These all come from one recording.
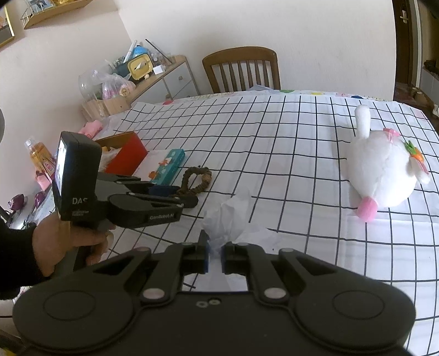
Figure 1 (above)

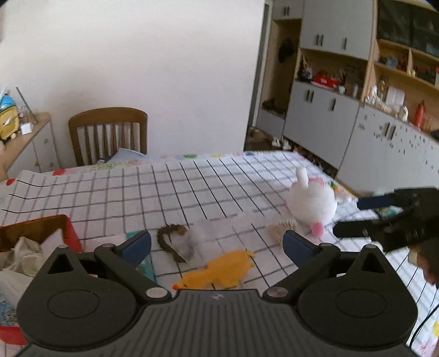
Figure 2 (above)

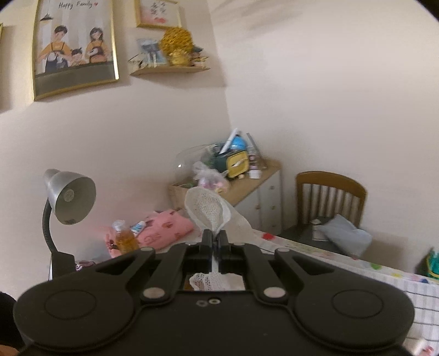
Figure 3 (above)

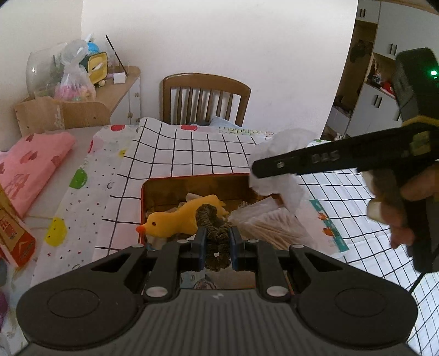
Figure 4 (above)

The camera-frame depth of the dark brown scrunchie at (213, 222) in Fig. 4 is 0.155m.
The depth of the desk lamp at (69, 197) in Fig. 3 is 0.433m.
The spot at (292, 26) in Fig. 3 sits 0.812m from the camera.
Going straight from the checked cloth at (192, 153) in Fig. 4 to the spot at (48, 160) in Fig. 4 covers 0.306m.
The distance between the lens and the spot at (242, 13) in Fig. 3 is 0.928m.
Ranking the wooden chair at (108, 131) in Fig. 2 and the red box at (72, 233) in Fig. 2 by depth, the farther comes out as the wooden chair.
